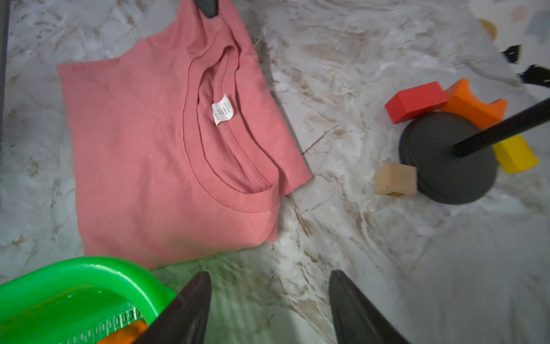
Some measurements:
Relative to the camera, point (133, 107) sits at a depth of 9.9 in.
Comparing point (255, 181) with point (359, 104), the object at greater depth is point (359, 104).
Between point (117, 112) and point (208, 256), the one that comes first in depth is point (208, 256).
